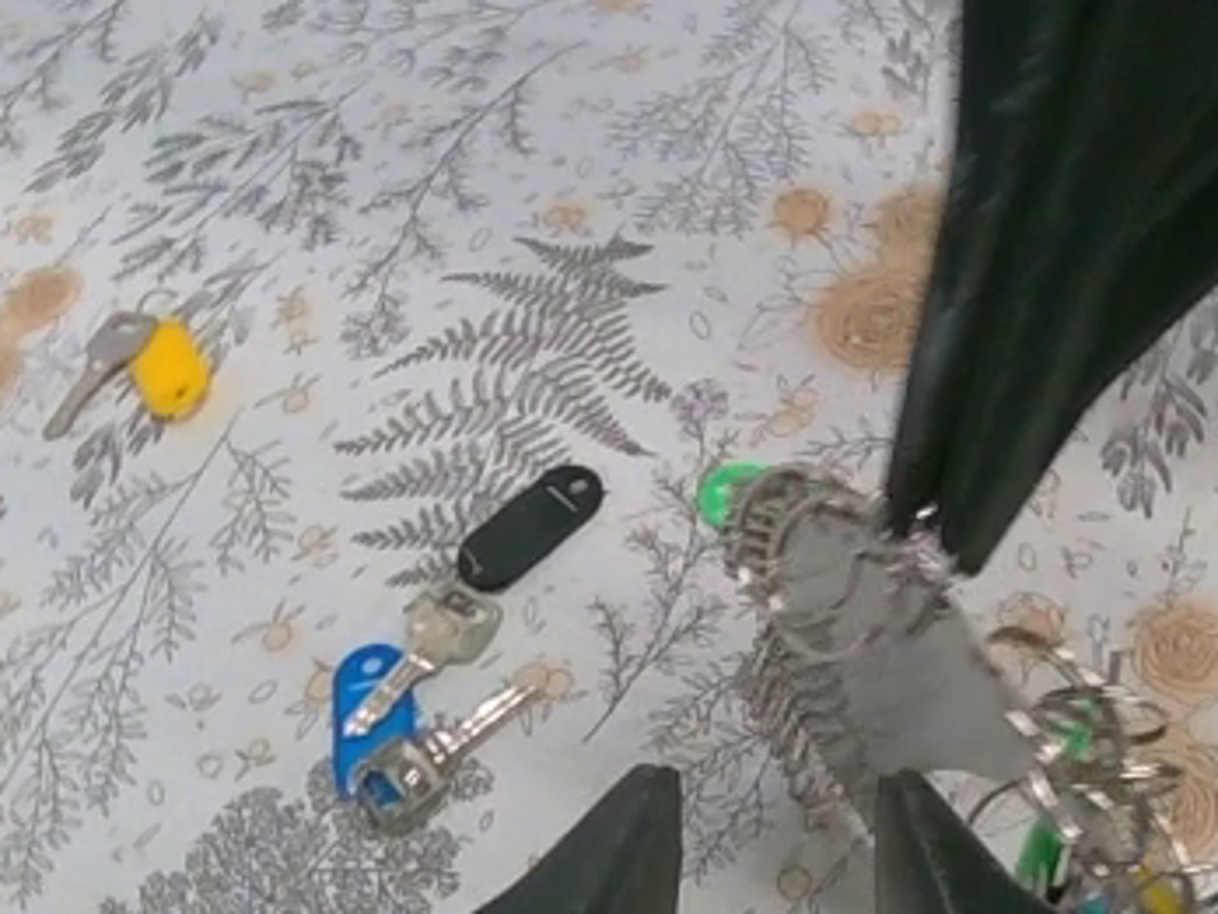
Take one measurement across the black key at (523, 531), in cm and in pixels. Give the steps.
Actual size ≈ 4.9 cm
Opposite edges: (465, 583), (594, 470)
Size in the image = sqrt((594 - 465)^2 + (583 - 470)^2) = 171 px
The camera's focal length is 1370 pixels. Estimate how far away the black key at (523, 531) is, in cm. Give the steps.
Distance = focal length * actual size / size in the image = 1370 * 4.9 / 171 = 39.3 cm
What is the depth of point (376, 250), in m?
0.460
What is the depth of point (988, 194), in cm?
13.3
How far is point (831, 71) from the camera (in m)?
0.473
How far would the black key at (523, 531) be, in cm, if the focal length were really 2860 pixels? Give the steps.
Distance = focal length * actual size / size in the image = 2860 * 4.9 / 171 = 82.0 cm
